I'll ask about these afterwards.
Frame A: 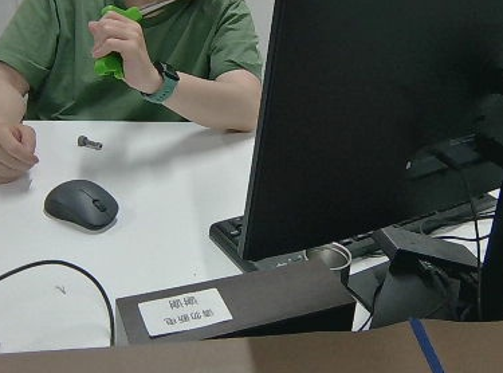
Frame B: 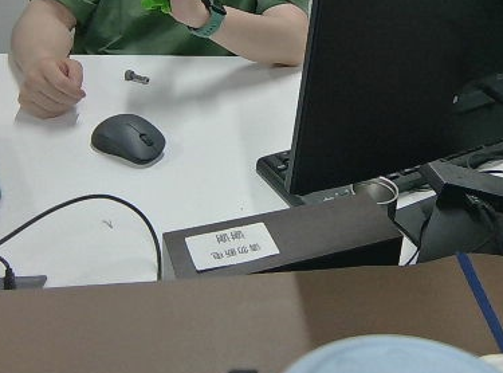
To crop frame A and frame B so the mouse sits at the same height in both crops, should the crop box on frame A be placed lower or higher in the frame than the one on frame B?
Lower
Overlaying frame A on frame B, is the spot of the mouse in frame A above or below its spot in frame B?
Below
